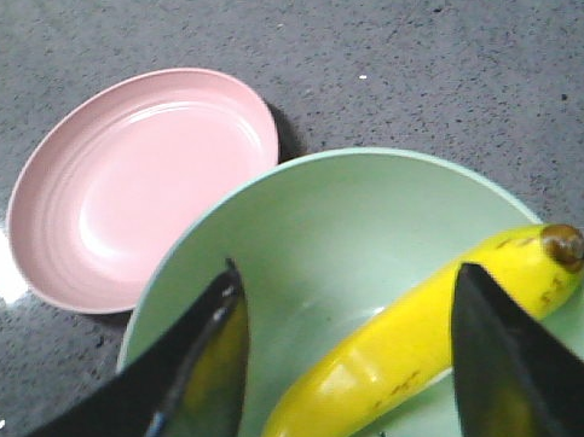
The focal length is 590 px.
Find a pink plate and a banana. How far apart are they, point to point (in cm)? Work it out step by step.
Pink plate: at (144, 156), depth ≈ 44.4 cm
Banana: at (394, 355), depth ≈ 26.3 cm
Difference in the image plane ≈ 19.1 cm
Depth difference = 44.4 − 26.3 = 18.1 cm
Distance = √(difference in the image plane² + depth difference²) = √(19.1² + 18.1²) = 26.3 cm
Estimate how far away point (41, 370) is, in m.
0.364
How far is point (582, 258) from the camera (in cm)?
21.7
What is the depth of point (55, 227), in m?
0.423
